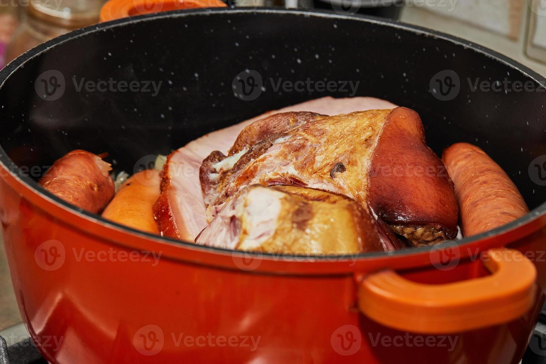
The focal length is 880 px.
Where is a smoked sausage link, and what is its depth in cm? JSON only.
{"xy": [482, 190], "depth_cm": 58.6}
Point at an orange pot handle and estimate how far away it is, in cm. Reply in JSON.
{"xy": [452, 298], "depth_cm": 43.4}
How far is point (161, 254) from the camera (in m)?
0.45
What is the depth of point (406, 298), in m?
0.43
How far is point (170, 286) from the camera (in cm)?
46.3
